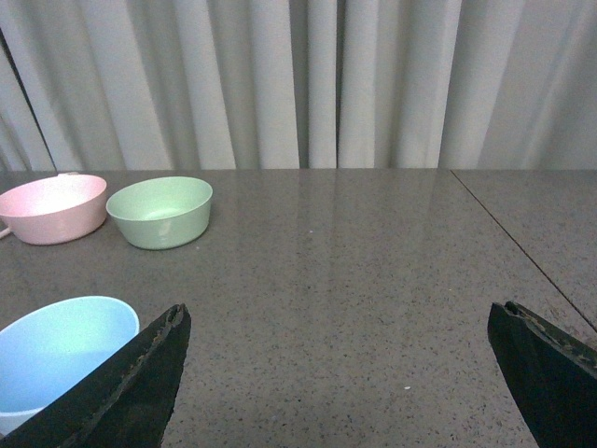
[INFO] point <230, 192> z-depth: 0.555 meters
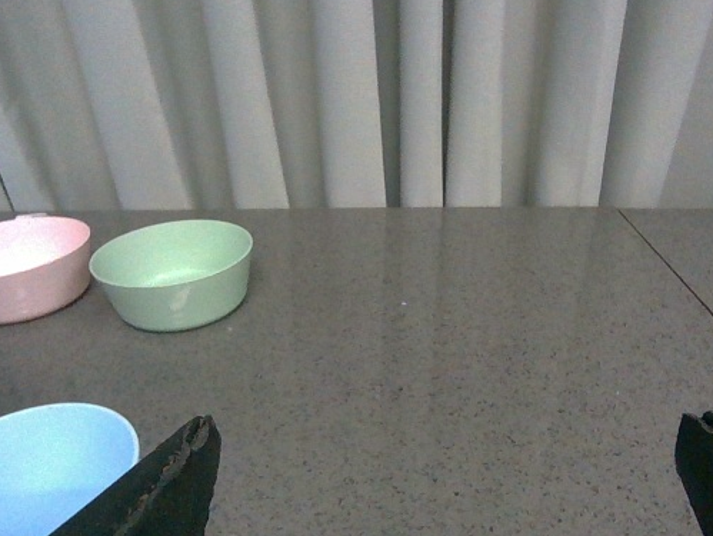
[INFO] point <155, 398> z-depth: 0.356 meters
